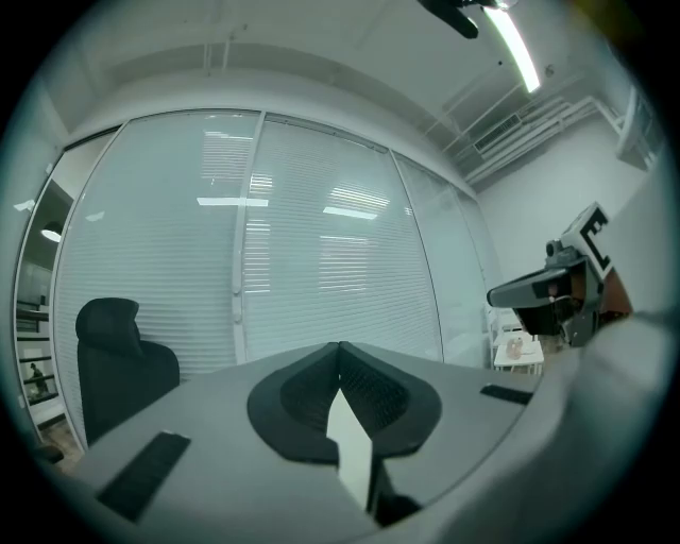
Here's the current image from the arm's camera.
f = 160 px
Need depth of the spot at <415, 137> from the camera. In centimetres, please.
184.1 centimetres
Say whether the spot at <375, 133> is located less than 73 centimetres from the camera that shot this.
no
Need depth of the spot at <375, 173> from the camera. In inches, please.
42.8 inches
